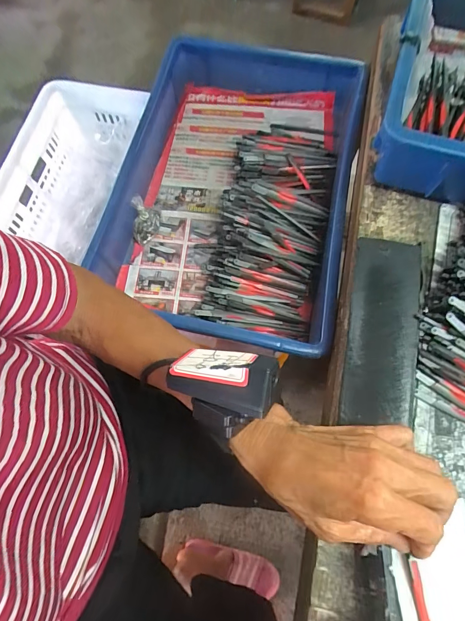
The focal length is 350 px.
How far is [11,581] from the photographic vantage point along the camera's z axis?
0.717ft

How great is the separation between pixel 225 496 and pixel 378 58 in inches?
22.78

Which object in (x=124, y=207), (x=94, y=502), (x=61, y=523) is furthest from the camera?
(x=124, y=207)

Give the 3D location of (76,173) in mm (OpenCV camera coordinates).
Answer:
(-279, -246, 625)

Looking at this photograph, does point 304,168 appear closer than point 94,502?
No

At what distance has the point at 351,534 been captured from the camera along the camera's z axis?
0.208 m

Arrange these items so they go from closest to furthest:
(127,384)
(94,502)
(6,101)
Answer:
(94,502) < (127,384) < (6,101)

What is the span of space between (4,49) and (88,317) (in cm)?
138.0

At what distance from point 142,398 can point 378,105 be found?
1.401ft

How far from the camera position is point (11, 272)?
230mm

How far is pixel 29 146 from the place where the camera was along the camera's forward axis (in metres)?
0.551

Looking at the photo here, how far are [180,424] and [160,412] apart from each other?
0.089 ft

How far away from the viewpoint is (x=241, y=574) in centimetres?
74.7

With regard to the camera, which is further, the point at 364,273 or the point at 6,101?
the point at 6,101

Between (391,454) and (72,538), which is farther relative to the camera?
(72,538)

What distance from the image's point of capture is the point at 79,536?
0.946 ft

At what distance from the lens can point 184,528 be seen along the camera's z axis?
32.14 inches

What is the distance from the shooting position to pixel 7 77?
1148 mm

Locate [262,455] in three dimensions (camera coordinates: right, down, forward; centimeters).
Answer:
(1.9, 9.3, 22.3)

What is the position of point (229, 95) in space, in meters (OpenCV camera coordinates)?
(-0.004, -0.316, 0.513)

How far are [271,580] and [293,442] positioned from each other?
75.6cm

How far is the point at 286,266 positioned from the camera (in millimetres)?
418

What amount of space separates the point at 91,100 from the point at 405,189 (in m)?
0.514
